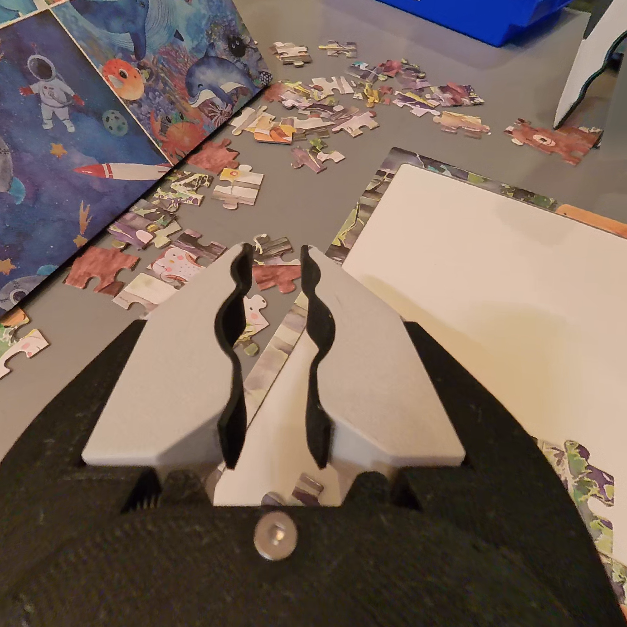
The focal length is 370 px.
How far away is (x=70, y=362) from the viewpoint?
181 mm

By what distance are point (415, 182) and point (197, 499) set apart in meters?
0.273

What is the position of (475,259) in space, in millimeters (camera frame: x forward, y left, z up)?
(246, -103, 36)

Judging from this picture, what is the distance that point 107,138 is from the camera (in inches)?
8.59

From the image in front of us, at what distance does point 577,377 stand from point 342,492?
143 millimetres

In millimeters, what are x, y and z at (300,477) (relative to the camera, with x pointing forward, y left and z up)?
(169, 7, -72)

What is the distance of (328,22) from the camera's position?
0.413 metres

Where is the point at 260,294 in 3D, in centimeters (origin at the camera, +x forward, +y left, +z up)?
(21.4, 3.3, 1.2)

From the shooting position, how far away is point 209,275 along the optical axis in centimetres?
11.1

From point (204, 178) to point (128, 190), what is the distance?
0.054 m

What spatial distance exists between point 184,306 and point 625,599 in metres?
0.203

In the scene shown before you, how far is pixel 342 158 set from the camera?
285 mm

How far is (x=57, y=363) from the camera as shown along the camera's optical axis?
17.9 cm

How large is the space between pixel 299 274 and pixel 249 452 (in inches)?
4.15

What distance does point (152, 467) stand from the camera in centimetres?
6.3

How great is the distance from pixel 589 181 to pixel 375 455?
1.095ft

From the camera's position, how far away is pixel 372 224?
0.253 m

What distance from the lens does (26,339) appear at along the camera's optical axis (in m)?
0.183
